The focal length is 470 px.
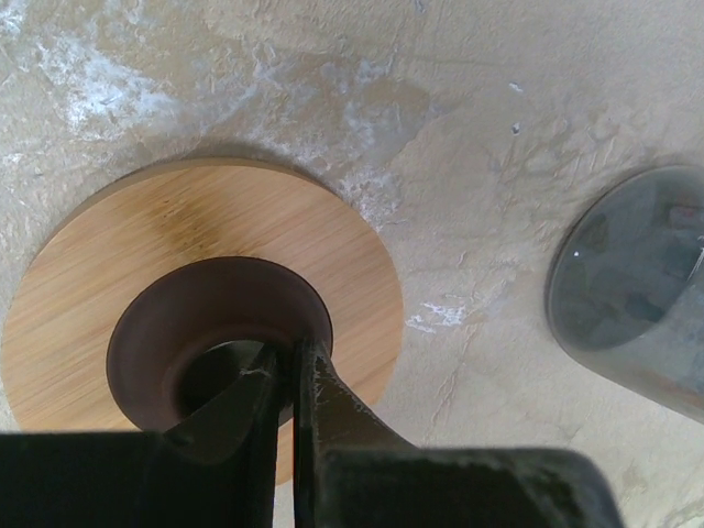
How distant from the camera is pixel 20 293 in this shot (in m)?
0.116

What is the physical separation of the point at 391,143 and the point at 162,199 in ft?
0.232

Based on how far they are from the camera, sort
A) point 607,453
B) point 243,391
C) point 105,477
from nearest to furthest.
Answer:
point 105,477 → point 243,391 → point 607,453

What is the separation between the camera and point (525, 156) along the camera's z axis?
168mm

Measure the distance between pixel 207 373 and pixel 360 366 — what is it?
0.058 metres

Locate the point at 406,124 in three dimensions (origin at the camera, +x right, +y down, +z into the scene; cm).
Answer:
(1.7, -4.3, 14.8)

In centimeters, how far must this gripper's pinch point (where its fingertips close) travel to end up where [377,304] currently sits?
3.1

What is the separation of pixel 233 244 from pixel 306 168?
3.3cm

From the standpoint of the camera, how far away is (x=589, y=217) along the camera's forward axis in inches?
7.32

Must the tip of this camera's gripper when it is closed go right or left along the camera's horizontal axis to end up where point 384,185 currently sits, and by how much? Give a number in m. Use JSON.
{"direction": "right", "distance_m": 0.027}

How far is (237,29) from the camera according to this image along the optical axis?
0.121 metres

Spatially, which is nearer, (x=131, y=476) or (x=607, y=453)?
(x=131, y=476)

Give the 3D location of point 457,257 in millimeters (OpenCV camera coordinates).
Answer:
(38, -2, 175)

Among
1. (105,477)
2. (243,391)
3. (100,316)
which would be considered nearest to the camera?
(105,477)

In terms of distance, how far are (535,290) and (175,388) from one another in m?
0.142

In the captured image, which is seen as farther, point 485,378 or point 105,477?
point 485,378

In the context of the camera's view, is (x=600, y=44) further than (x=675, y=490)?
No

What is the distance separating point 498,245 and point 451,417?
0.263 feet

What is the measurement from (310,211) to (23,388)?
0.311ft

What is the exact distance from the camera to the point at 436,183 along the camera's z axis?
16.0 centimetres

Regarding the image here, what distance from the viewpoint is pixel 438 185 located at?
160mm

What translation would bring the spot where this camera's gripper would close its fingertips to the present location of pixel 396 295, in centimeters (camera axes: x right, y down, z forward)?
(3.2, -1.6, 1.3)

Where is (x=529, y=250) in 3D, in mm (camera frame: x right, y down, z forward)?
(68, -5, 185)

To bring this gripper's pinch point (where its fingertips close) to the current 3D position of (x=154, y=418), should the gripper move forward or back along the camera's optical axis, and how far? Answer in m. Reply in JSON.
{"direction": "back", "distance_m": 0.019}

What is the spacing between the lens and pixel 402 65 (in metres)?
0.140

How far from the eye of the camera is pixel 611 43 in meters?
0.161

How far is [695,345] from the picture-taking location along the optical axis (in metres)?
0.154
